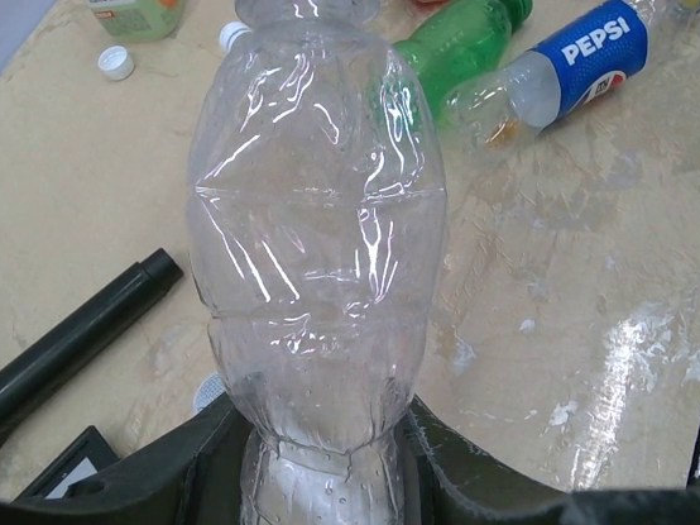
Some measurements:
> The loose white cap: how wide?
3.2 centimetres
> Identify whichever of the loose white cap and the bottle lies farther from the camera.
the loose white cap
